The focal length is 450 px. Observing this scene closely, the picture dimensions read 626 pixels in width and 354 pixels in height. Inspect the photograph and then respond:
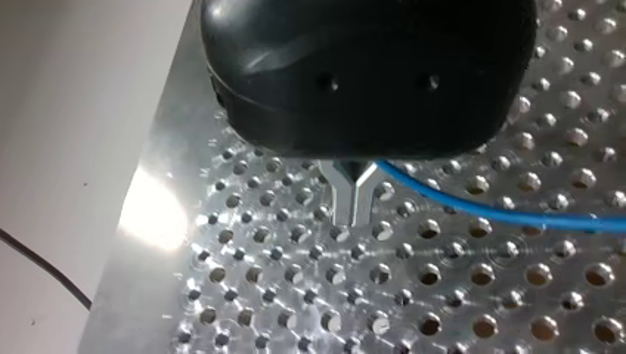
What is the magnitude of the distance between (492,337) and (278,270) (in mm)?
95

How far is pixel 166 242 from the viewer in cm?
24.0

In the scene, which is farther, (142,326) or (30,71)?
(30,71)

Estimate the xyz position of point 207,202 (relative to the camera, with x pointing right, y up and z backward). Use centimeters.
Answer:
(-5.9, -0.9, -24.3)

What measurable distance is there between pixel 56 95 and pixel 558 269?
5.822 feet

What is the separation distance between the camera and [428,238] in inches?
7.69

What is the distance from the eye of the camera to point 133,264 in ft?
0.789

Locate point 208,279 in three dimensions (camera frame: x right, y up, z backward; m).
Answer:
(-0.053, -0.046, -0.221)

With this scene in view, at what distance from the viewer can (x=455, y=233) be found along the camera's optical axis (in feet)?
0.623

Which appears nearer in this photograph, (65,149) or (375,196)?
(375,196)

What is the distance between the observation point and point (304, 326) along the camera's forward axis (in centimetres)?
19.3

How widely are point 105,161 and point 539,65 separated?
1.351 m

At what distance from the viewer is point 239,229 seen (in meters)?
0.229

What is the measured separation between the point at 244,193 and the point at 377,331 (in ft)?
0.329

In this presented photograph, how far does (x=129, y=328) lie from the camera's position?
0.223 metres

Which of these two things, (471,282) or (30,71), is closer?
(471,282)

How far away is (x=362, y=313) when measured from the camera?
7.39 inches

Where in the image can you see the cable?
[489, 214]
